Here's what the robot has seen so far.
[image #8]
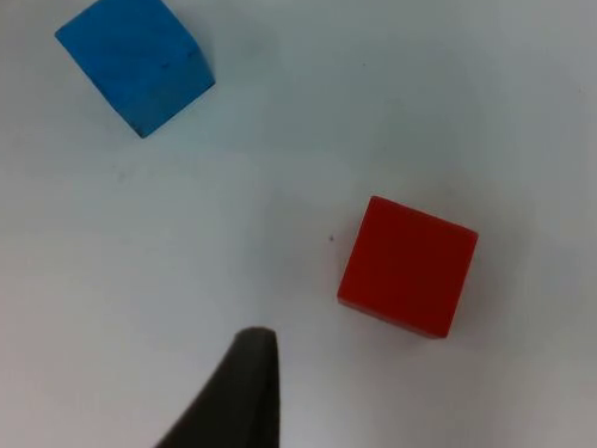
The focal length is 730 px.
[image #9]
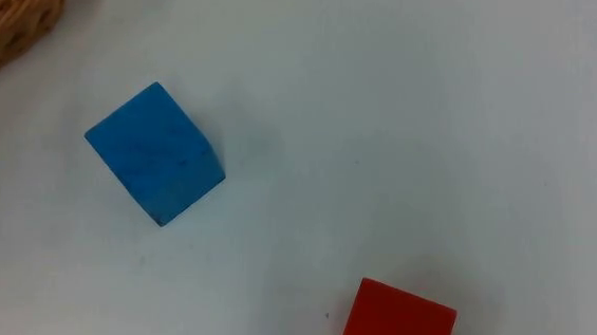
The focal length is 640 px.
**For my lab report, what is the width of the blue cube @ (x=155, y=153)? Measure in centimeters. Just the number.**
6.6

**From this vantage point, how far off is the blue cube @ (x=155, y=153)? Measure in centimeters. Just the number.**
34.1

